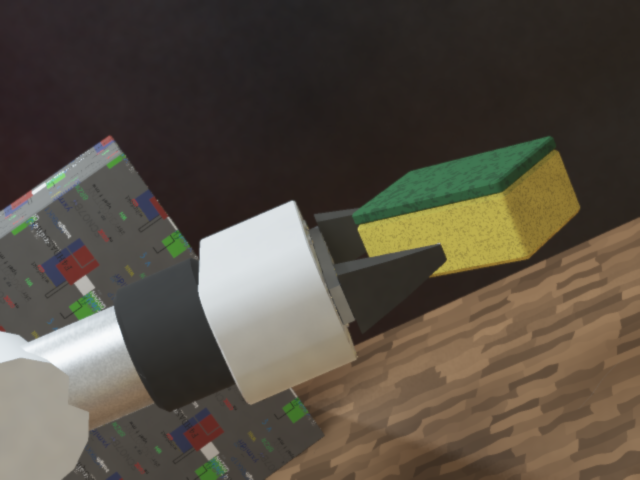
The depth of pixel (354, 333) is 1199 mm.
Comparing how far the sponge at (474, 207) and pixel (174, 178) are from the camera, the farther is pixel (174, 178).
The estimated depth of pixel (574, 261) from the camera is 864 mm.
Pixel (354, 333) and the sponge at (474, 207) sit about 566 mm from each other.
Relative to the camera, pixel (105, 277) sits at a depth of 800 mm.
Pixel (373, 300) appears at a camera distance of 616 mm.
